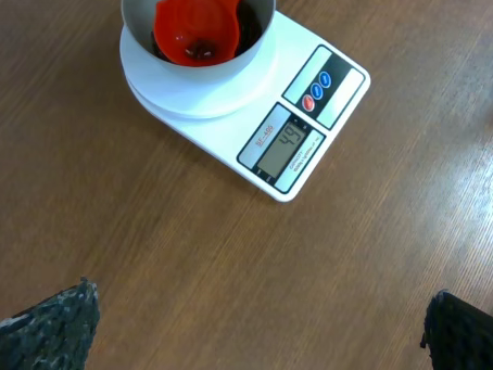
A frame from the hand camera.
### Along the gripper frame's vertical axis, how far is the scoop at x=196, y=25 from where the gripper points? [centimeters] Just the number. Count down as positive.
-6.4

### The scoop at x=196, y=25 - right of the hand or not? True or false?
false

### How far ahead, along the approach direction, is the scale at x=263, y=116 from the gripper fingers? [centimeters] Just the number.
24.4

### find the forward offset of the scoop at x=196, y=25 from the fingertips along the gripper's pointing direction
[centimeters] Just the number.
20.2

